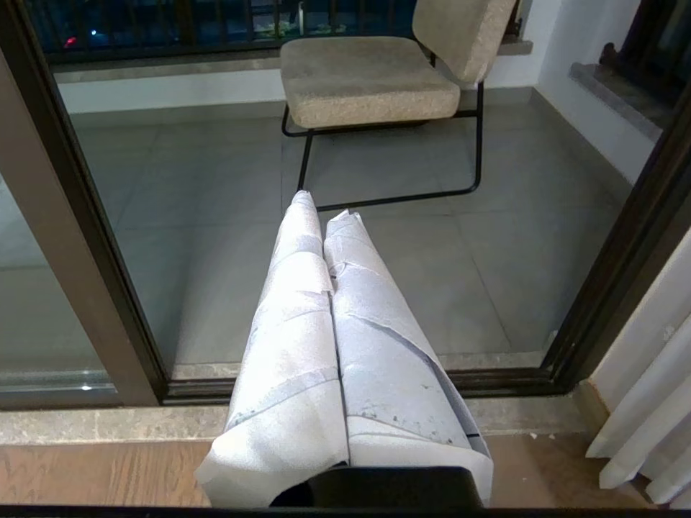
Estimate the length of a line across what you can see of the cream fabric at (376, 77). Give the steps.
True size ≈ 52.2 cm
Edge pixels: (283, 85), (439, 73)
Size in the image = sqrt((439 - 283)^2 + (85 - 73)^2) = 156 px
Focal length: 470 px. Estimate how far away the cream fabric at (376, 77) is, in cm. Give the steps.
Depth = focal length * true size / size in the image = 470 * 52.2 / 156 = 157.3 cm
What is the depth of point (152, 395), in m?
1.080
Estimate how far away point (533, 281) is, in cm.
138.9
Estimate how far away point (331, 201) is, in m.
1.722
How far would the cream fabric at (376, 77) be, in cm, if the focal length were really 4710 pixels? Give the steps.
Depth = focal length * true size / size in the image = 4710 * 52.2 / 156 = 1576.0 cm
